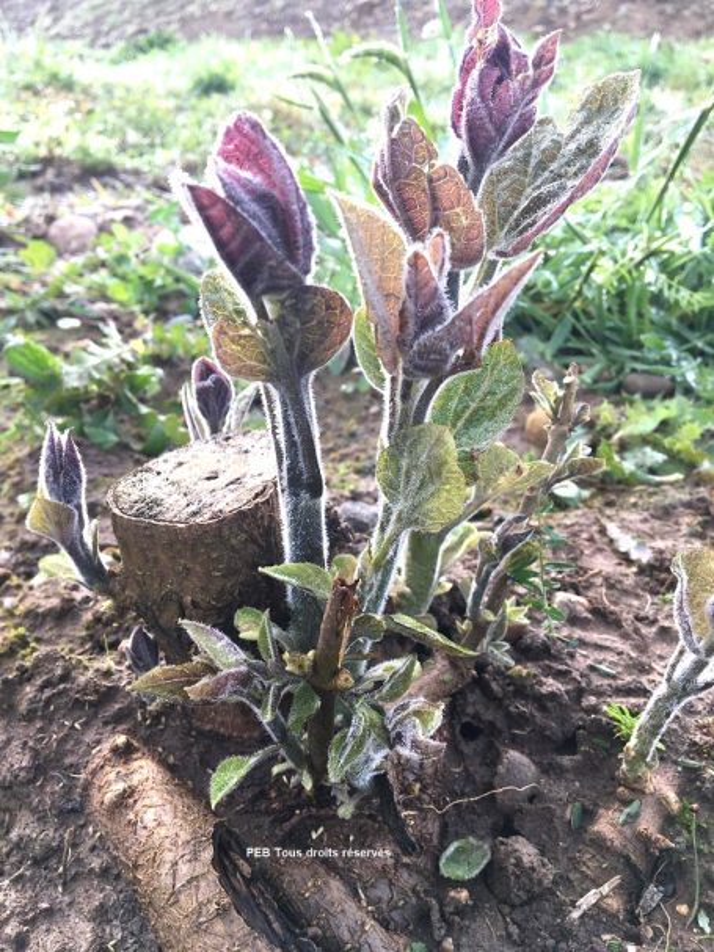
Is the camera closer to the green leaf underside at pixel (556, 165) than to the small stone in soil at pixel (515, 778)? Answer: Yes
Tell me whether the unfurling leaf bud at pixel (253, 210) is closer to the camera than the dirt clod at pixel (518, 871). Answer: Yes
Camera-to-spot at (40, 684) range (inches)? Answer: Roughly 21.6 in
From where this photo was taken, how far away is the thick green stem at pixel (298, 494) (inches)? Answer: Roughly 17.3 in
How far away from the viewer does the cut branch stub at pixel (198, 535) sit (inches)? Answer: Roughly 18.4 in
